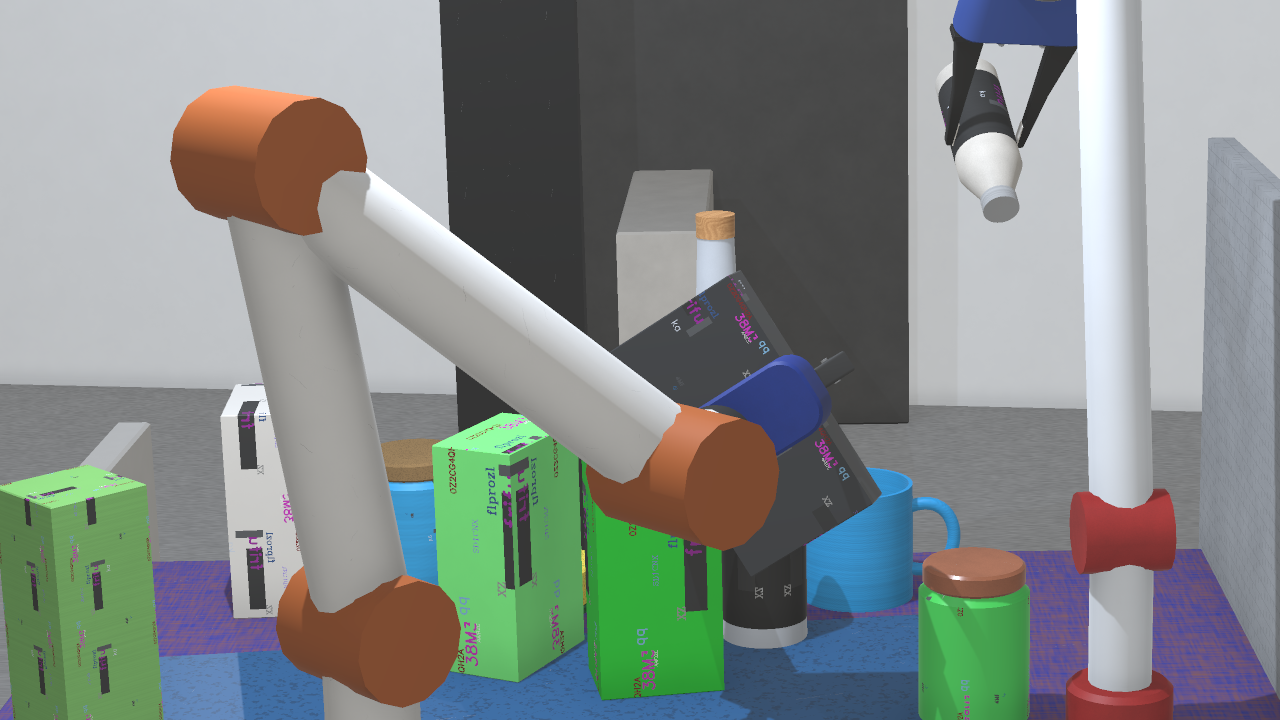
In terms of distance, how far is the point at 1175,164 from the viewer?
4893 millimetres

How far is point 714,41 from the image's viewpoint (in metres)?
4.81

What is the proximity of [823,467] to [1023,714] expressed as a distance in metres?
0.22

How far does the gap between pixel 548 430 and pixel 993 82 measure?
2.830 feet

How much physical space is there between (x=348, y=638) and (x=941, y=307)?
3.60 meters

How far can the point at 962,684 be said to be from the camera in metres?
1.77

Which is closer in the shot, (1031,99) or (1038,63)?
(1031,99)

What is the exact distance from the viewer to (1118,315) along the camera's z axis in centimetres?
173.3

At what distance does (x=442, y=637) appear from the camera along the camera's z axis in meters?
1.56

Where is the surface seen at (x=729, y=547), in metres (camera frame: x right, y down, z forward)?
(0.050, 0.105, 1.500)

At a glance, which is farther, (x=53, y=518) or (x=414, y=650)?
(x=53, y=518)

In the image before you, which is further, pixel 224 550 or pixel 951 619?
pixel 224 550

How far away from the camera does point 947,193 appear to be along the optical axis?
4987 mm

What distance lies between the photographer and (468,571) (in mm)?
1908

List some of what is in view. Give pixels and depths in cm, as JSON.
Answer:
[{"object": "bottle", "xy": [984, 142], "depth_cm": 218.5}, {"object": "box", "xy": [509, 545], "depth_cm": 188.6}]

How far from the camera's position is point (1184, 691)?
1861 millimetres

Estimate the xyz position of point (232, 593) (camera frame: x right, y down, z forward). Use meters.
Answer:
(-0.315, 0.181, 2.061)

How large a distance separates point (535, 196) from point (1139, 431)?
204.4 cm
